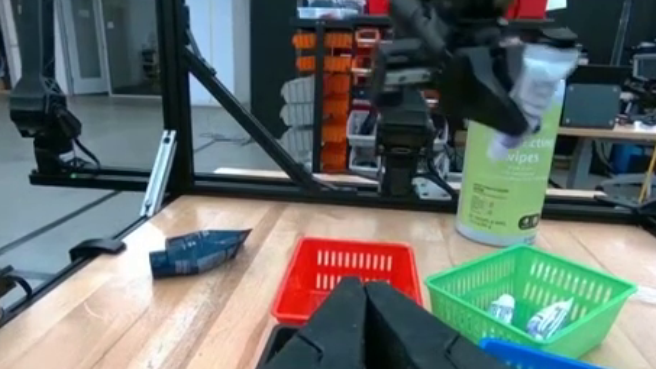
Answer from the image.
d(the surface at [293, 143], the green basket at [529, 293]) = 2.896 m
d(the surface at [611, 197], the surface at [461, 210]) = 0.334 m
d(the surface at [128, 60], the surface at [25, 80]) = 4.321 m
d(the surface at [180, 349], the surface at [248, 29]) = 4.736 m
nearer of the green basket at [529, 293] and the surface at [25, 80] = the green basket at [529, 293]
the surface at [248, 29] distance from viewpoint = 4.766 m
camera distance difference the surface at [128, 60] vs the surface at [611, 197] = 3.884 m
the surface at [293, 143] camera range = 3.315 m
